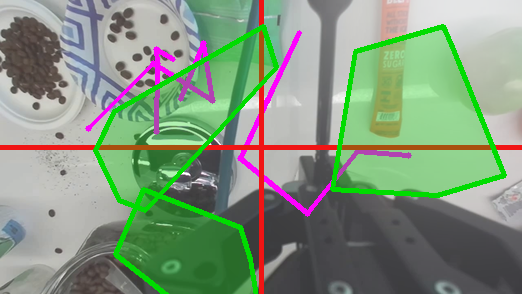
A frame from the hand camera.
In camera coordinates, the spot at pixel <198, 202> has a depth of 37.3 cm.
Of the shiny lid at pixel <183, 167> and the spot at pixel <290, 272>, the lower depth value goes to the spot at pixel <290, 272>.
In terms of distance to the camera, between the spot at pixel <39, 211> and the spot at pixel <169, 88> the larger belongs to the spot at pixel <39, 211>.
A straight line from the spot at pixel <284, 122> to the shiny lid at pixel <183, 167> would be 13.1 cm long.
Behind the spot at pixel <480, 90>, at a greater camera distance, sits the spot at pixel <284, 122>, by 8.8 cm.
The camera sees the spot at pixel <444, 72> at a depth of 29.4 cm.
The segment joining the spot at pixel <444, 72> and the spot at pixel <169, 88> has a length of 28.7 cm.
